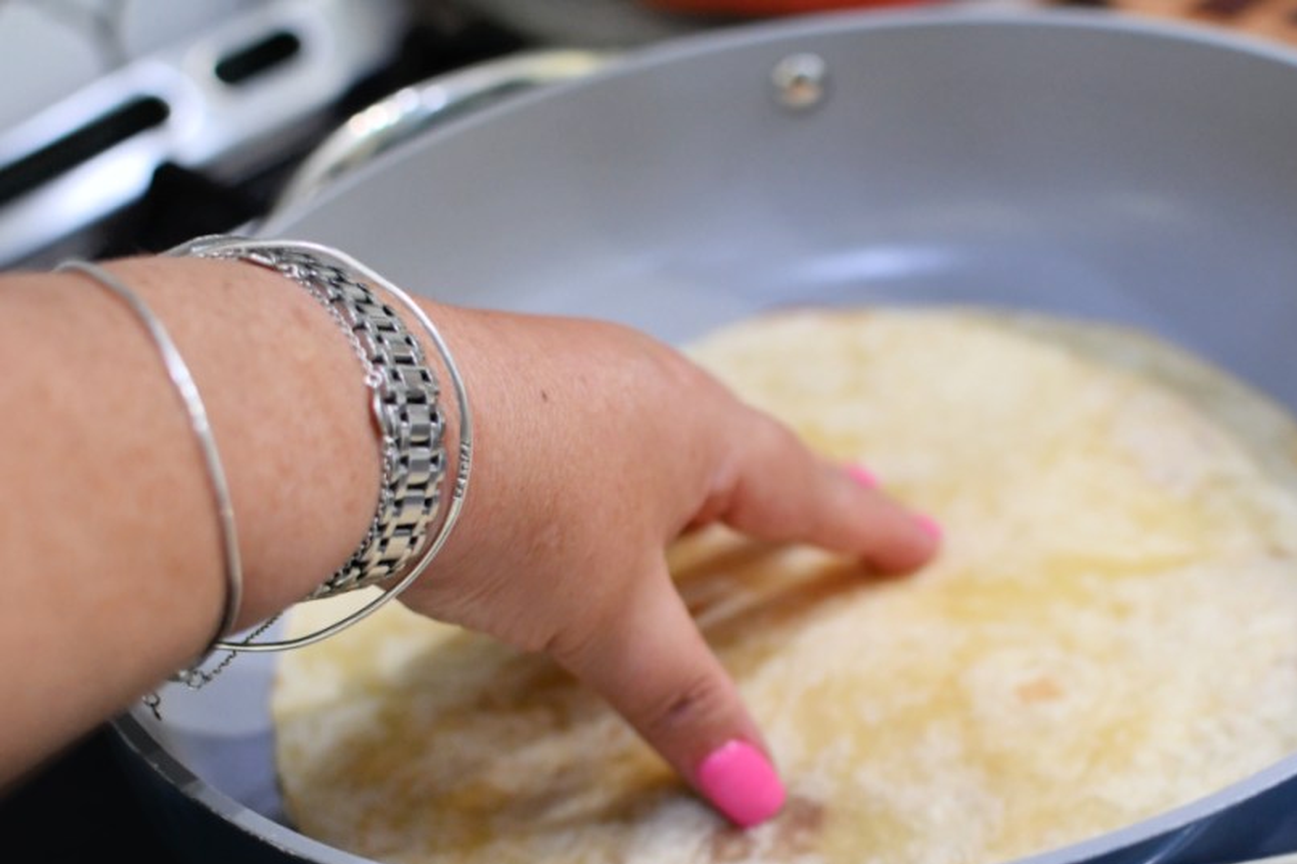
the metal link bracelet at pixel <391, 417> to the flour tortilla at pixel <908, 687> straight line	17.3 centimetres
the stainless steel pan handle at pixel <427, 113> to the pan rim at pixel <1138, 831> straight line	36.5 centimetres
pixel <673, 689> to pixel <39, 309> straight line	16.8 centimetres
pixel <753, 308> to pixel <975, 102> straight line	8.8 centimetres
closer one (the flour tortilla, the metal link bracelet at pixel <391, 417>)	the metal link bracelet
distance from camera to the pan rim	40.0 centimetres
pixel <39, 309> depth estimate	38.2 centimetres
